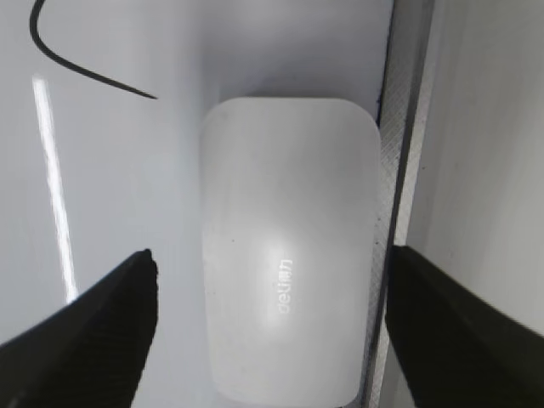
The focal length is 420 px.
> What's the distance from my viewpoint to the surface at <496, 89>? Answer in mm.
165 mm
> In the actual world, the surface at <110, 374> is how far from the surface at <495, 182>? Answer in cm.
16.2 cm
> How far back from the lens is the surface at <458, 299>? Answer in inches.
3.5 in
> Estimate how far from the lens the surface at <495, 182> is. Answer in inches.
7.0 in
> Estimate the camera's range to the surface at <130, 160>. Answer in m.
0.189 m
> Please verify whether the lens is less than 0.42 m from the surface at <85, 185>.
yes
